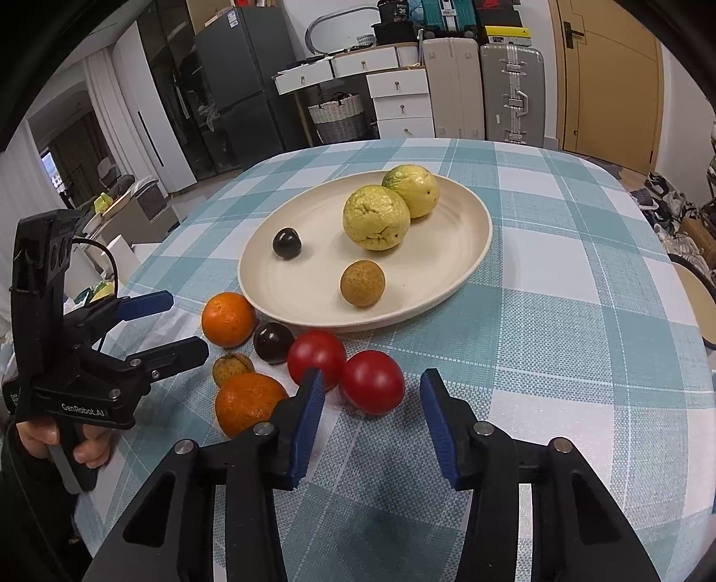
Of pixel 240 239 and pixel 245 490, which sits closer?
pixel 245 490

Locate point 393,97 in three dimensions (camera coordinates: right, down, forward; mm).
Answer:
(128, -1229, 1234)

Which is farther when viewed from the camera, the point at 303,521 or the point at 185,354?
the point at 185,354

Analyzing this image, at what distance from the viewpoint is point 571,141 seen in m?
1.318

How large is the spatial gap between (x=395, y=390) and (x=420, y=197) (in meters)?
0.150

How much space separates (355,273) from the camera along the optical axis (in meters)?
0.160

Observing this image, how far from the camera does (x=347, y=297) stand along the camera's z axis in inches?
6.54

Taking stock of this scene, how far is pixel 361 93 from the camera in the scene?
143.6 cm

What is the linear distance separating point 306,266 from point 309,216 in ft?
0.241

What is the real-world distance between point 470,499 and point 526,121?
1.652 meters

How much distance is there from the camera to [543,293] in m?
0.158

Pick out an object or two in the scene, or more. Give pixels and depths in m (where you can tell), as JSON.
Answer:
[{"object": "dark plum", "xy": [286, 241], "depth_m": 0.213}, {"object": "cream oval plate", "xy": [474, 250]}, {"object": "brown longan", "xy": [362, 283], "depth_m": 0.158}, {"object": "red tomato", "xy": [373, 381], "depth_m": 0.117}]

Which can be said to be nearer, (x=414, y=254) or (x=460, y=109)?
(x=414, y=254)

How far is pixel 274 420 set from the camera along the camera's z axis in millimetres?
84

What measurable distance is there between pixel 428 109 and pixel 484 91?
0.355 meters

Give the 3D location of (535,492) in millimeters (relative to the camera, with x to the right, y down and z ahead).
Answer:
(51, 56, 59)

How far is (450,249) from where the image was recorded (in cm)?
19.5

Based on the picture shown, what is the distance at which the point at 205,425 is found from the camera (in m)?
0.142
